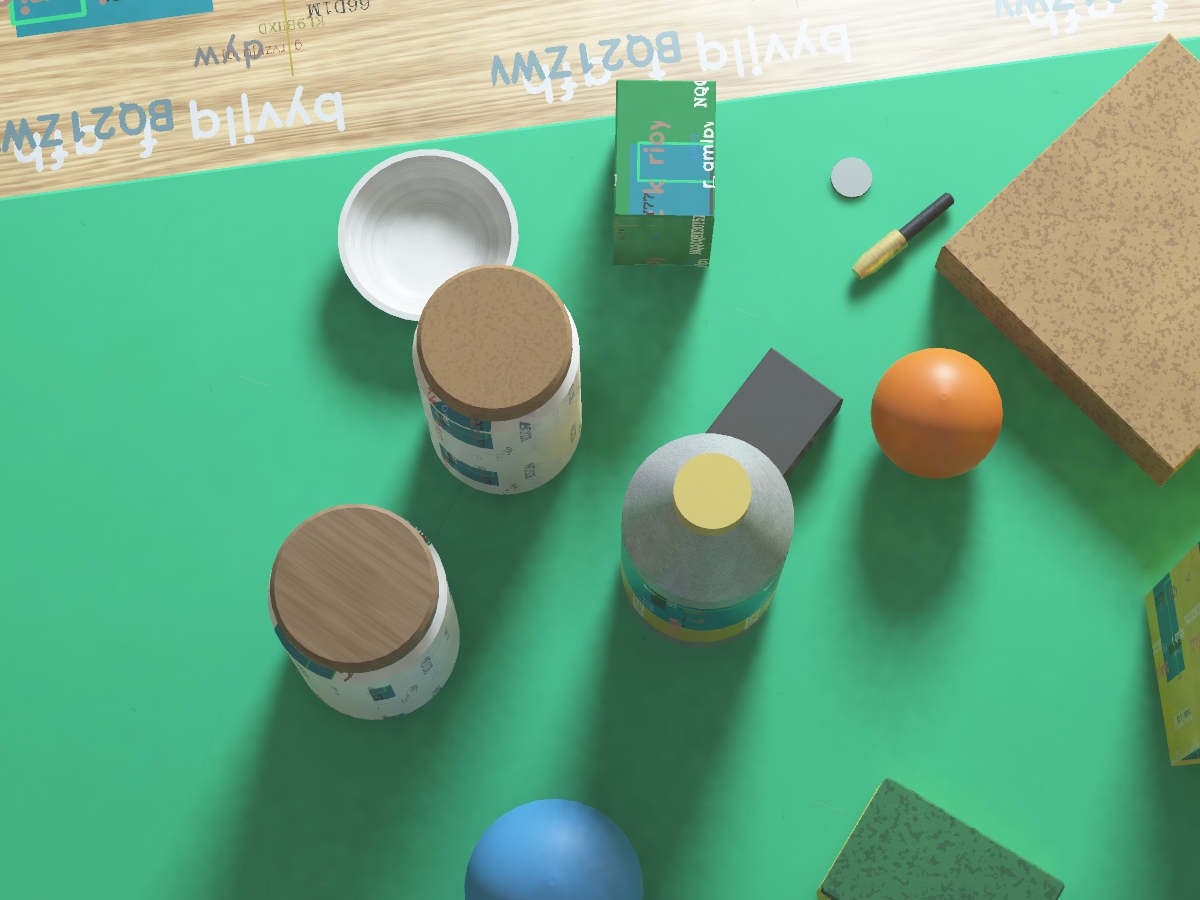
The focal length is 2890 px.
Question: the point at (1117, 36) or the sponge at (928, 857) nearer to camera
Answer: The sponge at (928, 857).

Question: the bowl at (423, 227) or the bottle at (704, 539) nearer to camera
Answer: The bottle.

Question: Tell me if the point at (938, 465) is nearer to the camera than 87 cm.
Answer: No.

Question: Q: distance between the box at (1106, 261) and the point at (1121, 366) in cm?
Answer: 5 cm.

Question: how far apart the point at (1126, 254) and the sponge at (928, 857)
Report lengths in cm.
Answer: 28 cm.

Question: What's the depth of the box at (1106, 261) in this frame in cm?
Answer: 126 cm.

